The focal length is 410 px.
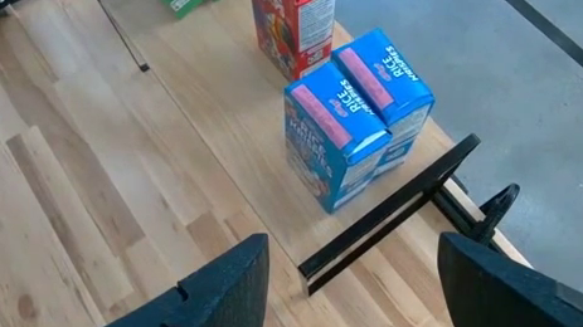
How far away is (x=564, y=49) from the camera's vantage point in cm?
164.3

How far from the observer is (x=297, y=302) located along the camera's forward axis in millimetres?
483

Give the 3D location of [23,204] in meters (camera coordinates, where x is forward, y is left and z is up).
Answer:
(0.542, 0.343, -0.053)

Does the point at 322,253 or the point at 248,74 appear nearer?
the point at 322,253

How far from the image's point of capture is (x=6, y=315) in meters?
0.488

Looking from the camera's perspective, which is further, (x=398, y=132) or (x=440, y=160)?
(x=440, y=160)

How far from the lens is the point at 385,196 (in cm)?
37.0

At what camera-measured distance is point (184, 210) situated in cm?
53.2

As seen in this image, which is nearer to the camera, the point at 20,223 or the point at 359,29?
the point at 20,223

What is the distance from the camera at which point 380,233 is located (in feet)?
1.653

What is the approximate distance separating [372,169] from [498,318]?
0.778 feet

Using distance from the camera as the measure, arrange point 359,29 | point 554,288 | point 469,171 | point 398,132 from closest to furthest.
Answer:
point 554,288
point 398,132
point 469,171
point 359,29

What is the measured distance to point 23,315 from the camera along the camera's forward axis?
488 mm

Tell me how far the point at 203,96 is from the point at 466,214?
0.348 m

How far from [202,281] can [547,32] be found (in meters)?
2.037

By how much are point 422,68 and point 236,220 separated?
4.389 feet

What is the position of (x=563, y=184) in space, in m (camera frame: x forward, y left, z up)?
(1.411, -0.992, -0.075)

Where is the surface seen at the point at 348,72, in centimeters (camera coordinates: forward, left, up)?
(28.7, -4.0, 6.4)

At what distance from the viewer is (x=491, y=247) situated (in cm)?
48.7

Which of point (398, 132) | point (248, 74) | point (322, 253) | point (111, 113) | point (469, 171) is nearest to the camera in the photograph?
point (398, 132)

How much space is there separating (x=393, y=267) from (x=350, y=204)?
0.169 meters

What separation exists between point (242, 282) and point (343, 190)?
238 mm

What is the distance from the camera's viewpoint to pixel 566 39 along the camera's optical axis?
1.663m
